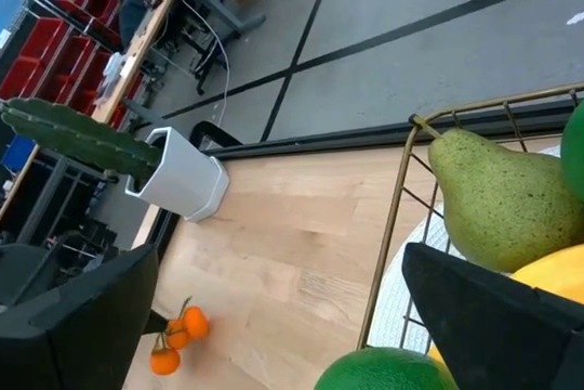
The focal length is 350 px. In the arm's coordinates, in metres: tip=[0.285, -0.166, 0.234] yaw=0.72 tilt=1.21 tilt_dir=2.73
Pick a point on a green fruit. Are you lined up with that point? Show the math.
Green fruit: at (377, 368)
Spot straight below the gripper: (527, 368)
Gap right in the picture: about -0.021 m
Gap up in the picture: about -0.018 m
Picture right, in the arm's axes = (cos(yaw), sin(yaw)) = (cos(0.72), sin(0.72)) = (0.752, 0.659)
Picture up, in the arm's axes = (-sin(yaw), cos(yaw)) = (-0.659, 0.752)
Move = gap right * picture right + gap up * picture up = -0.021 * (0.752, 0.659) + (-0.018) * (-0.659, 0.752) = (-0.004, -0.027) m
Goal = tip + move = (0.285, -0.166) + (-0.004, -0.027) = (0.281, -0.193) m
Distance to move = sqrt((-0.004)^2 + (-0.027)^2) = 0.027 m
Lined up (within 0.02 m)? 0.027 >= 0.02, so no
